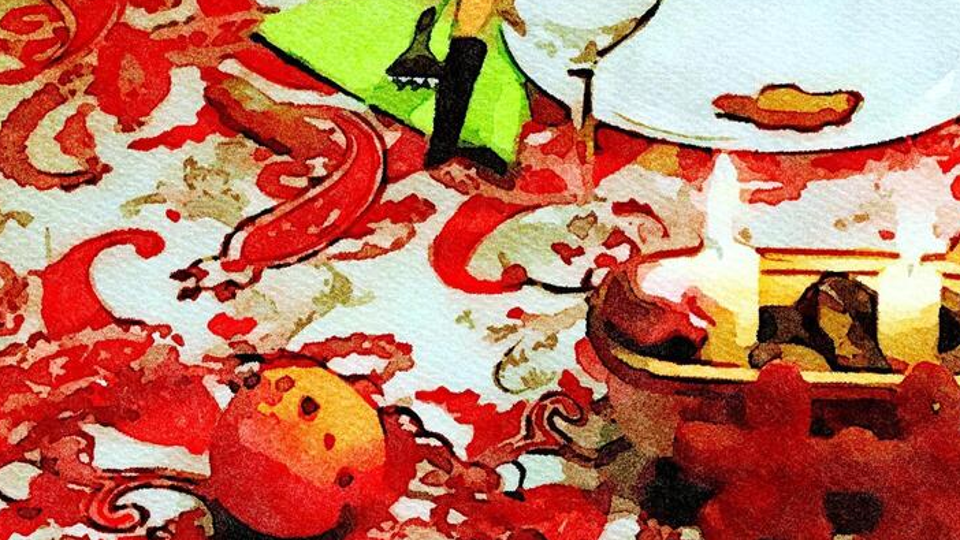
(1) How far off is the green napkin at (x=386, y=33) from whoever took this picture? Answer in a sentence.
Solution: The green napkin at (x=386, y=33) has a depth from the camera of 49.8in.
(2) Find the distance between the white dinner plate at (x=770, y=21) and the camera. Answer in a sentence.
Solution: The image puts the white dinner plate at (x=770, y=21) at a depth of 49.2in.
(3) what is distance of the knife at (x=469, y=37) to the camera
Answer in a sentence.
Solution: The knife at (x=469, y=37) is at a depth of 47.1in.
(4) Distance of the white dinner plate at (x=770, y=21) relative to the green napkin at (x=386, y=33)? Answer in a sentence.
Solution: The real-world distance between the green napkin at (x=386, y=33) and the white dinner plate at (x=770, y=21) is approximately 8.1in.
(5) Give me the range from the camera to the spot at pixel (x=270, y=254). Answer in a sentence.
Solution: From the viewpoint of this photo, the spot at pixel (x=270, y=254) is 44.5in away.
